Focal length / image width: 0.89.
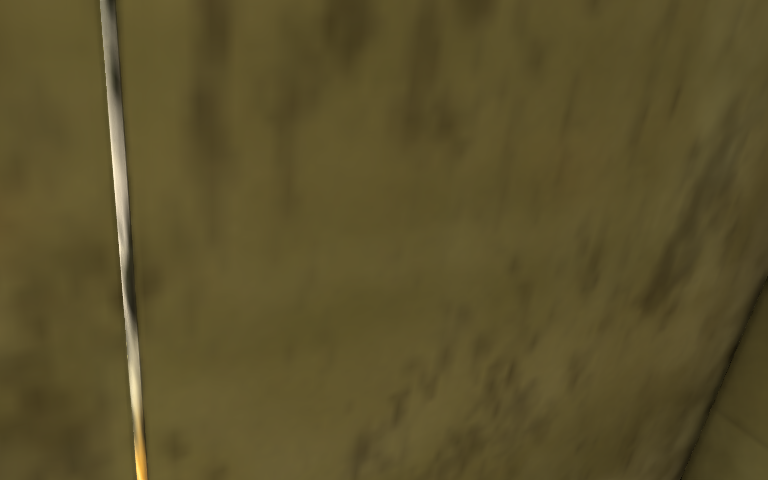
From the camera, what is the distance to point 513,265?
0.206m

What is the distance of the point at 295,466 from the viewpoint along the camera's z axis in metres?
0.197

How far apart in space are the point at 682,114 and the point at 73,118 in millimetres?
176

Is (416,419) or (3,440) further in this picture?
(416,419)

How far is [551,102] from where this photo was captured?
183 millimetres

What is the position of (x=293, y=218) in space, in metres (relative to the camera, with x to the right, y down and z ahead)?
(-0.021, -0.005, 0.158)

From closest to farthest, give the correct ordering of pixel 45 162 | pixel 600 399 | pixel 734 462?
pixel 45 162 → pixel 600 399 → pixel 734 462

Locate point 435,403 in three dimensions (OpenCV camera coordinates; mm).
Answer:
(16, 52, 218)

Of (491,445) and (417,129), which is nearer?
(417,129)

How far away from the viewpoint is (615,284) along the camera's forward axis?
0.239 metres

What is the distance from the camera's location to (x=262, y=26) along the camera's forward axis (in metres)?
0.134

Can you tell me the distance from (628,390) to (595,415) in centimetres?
1.8

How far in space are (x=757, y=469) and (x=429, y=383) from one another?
195 millimetres

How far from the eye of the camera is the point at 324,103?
14.8 cm

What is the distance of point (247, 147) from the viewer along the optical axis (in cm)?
14.4

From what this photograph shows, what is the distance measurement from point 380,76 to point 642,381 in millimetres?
194

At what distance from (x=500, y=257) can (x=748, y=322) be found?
0.550ft

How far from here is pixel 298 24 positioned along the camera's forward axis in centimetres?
13.7

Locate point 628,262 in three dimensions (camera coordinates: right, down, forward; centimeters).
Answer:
(8.5, 0.8, 23.7)

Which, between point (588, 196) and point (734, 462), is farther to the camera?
point (734, 462)

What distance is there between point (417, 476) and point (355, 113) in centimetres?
13.4

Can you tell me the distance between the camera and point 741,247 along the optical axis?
273 mm

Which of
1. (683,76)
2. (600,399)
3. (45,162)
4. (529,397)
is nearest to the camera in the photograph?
(45,162)
